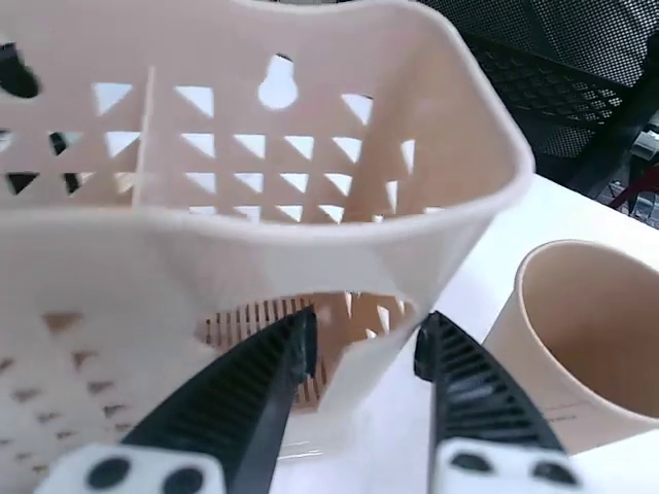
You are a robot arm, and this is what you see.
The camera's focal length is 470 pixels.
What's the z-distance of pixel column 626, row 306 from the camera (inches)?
7.5 in.
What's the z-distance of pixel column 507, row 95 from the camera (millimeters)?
554 mm.
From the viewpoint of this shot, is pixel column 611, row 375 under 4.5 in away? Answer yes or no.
No.
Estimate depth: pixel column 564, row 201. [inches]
13.0 in.
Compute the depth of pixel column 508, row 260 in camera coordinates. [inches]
11.3 in.
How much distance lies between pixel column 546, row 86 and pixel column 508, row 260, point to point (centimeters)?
33.3 cm.
